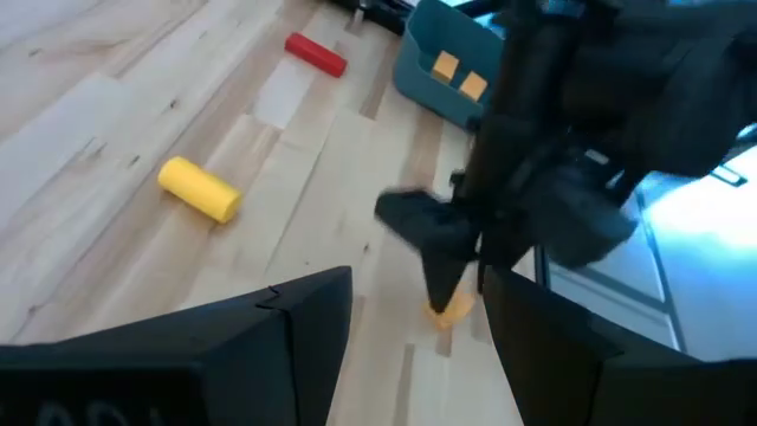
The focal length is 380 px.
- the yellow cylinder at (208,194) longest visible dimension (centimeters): 6.5
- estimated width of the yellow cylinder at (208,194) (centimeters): 3.0
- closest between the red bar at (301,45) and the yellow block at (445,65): red bar
